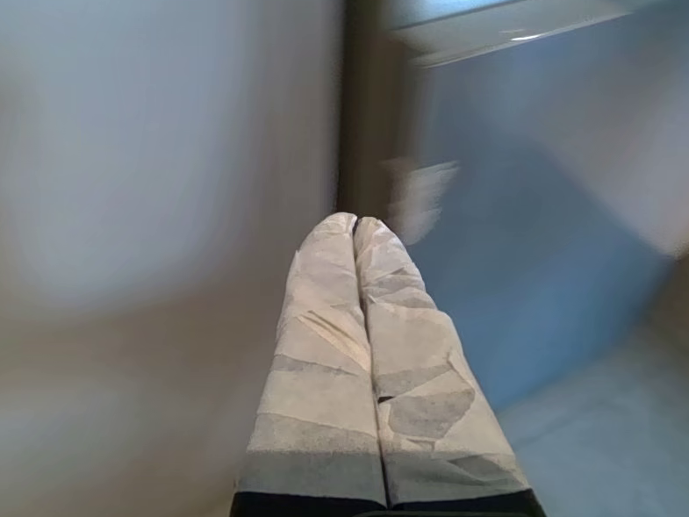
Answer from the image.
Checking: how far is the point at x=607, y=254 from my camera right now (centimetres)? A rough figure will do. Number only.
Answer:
89
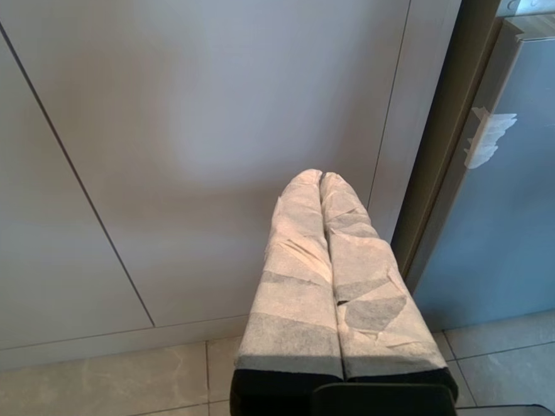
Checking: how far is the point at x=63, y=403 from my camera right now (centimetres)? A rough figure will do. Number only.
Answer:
93
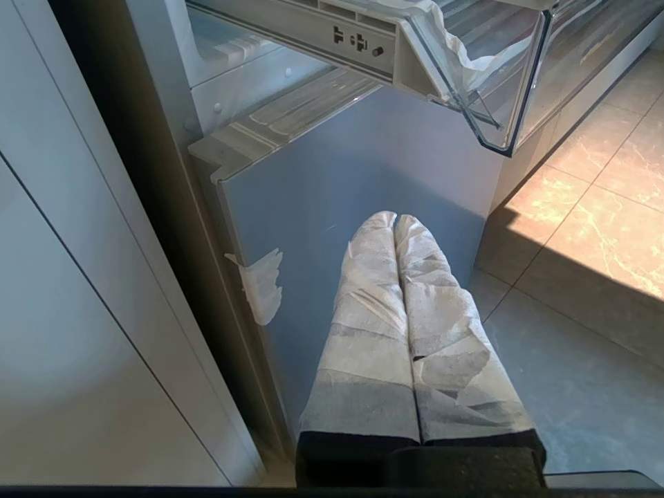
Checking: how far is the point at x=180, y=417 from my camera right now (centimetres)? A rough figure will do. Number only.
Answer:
57
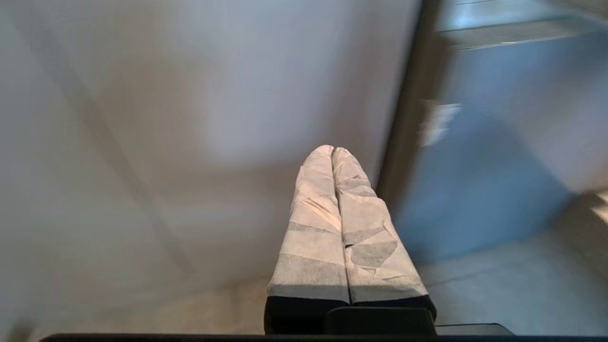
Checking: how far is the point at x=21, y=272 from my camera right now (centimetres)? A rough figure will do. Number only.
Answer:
70
